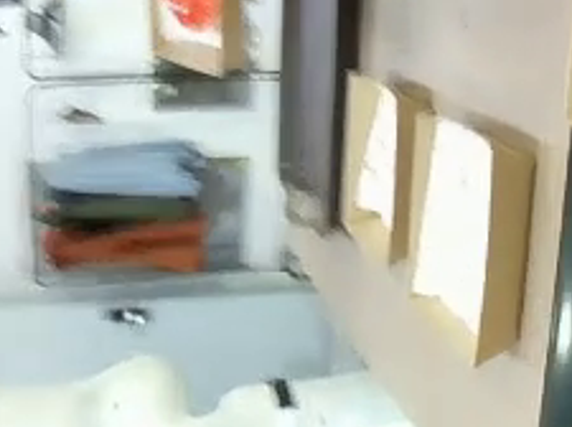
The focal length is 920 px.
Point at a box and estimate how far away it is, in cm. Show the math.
Pixel: (474, 174)
Edge pixels: (462, 353), (476, 128)
Apparent size = √((476 - 462)² + (353 - 128)²) = 225 px
Real size ≈ 15.1 cm
Depth = focal length × real size / apparent size = 920 × 15.1 / 225 = 61.7 cm
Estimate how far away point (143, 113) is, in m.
4.269
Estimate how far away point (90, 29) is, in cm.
408.6
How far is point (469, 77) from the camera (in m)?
0.625
